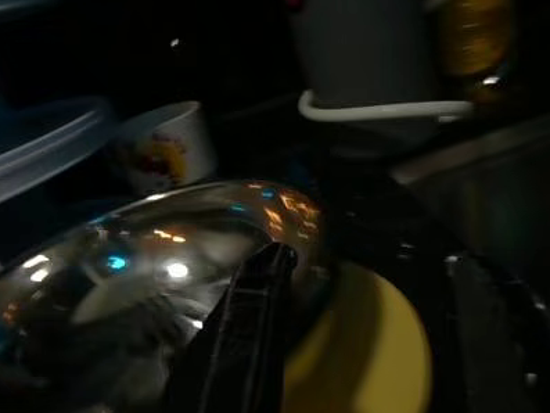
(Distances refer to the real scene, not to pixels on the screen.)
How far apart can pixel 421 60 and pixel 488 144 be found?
0.345 feet

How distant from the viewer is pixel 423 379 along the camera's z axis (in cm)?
21.5

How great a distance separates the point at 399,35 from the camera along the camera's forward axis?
45.7 cm

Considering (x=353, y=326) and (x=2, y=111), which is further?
(x=2, y=111)

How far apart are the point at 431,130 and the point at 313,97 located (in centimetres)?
11.1

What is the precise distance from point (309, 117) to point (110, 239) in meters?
0.251

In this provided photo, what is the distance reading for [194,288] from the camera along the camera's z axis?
27.3 cm

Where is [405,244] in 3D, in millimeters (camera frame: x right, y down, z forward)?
(83, 24, 355)

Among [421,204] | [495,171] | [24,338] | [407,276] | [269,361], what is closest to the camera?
[269,361]

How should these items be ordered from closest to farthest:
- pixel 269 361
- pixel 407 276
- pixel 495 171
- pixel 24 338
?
1. pixel 269 361
2. pixel 24 338
3. pixel 407 276
4. pixel 495 171

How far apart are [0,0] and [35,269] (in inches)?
7.42

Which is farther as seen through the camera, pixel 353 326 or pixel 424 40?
pixel 424 40

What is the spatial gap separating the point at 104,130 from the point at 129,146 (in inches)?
2.89

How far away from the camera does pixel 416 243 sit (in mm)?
353

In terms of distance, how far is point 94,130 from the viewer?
1.361ft

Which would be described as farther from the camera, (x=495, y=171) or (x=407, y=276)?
(x=495, y=171)

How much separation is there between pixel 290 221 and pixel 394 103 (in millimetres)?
253

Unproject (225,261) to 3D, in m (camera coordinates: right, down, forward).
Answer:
(-0.024, 0.026, 0.278)

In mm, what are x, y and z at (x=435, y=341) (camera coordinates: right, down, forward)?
(76, 64, 262)

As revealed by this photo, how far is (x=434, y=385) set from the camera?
0.772 ft

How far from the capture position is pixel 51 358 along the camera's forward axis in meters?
0.243

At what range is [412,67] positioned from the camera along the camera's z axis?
469 millimetres

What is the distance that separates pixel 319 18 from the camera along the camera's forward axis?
455mm
